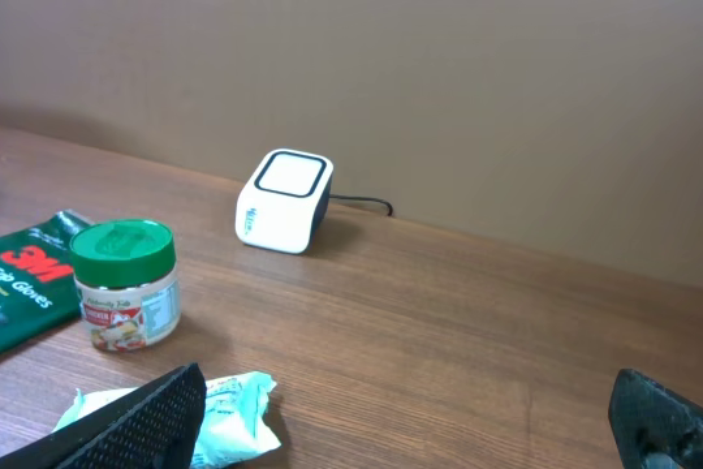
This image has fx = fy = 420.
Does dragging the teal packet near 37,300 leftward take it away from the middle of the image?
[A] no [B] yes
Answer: B
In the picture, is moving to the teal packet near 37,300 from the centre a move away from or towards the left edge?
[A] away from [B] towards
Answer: B
